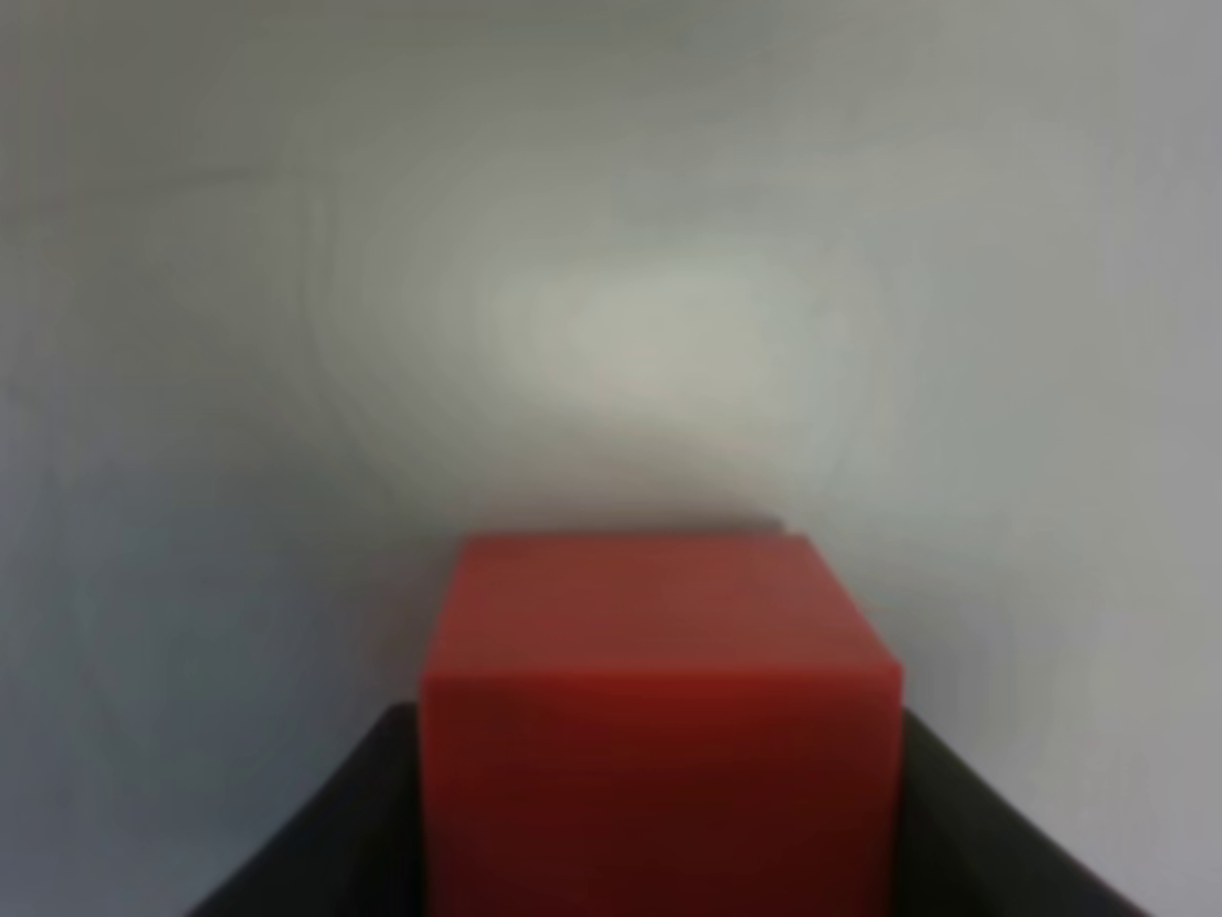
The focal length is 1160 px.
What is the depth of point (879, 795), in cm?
9.8
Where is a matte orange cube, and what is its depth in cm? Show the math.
Location: (659, 715)
Edges: (421, 725), (900, 725)
Apparent size = 900 - 421 = 479 px
Real size ≈ 4.0 cm
Distance = focal length × real size / apparent size = 1160 × 4.0 / 479 = 9.7 cm
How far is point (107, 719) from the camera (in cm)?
13.8
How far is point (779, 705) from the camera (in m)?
0.096
